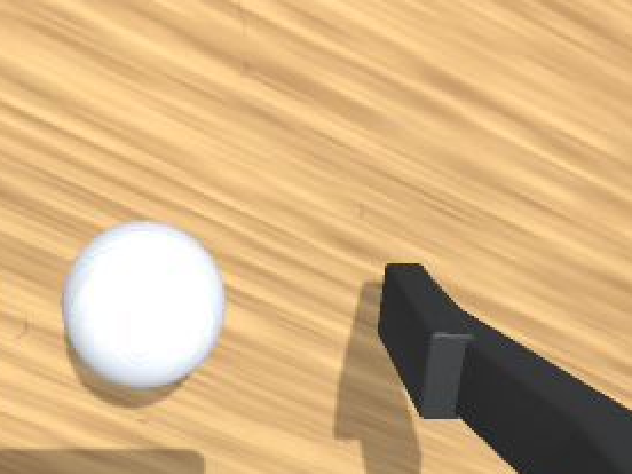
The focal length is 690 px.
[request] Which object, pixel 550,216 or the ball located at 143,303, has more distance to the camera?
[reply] pixel 550,216
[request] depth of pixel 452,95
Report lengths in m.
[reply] 0.179 meters
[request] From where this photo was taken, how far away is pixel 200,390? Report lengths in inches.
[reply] 8.0 inches
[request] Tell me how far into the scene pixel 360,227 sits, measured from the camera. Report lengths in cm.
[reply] 19.0 centimeters
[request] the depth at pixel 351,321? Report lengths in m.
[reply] 0.202 meters
